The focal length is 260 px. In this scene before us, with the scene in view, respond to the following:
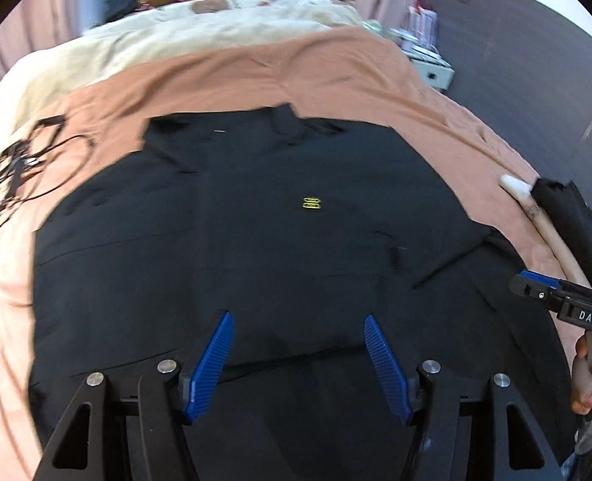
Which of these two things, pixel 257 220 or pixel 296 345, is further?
pixel 257 220

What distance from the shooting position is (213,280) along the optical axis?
0.702 ft

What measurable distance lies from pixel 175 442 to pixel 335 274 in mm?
196

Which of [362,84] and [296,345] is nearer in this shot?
[296,345]

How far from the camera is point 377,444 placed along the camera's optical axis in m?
0.143

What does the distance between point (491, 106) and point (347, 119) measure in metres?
1.360

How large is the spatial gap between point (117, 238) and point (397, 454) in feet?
1.079

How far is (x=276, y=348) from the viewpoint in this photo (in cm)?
18.5

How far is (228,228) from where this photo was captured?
0.810ft

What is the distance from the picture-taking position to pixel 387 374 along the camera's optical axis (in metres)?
0.078

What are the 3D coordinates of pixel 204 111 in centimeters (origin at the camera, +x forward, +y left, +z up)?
(40.4, 16.5, 23.4)

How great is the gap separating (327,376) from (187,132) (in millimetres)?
364

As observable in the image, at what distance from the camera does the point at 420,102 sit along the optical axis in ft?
1.636

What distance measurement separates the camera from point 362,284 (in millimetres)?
222

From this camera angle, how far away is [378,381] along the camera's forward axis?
0.174 metres

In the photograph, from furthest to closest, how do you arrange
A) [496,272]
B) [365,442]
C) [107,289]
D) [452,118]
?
[452,118]
[496,272]
[107,289]
[365,442]

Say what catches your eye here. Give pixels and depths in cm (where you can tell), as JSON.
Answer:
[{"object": "large black shirt", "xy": [255, 237], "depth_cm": 24.3}, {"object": "cream blanket", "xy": [151, 39]}, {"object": "brown bed cover", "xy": [340, 68], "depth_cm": 51.4}, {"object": "small yellow logo", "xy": [311, 202], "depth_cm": 27.2}]

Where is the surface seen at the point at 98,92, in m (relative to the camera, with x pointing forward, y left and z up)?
(0.375, 0.434, 0.334)
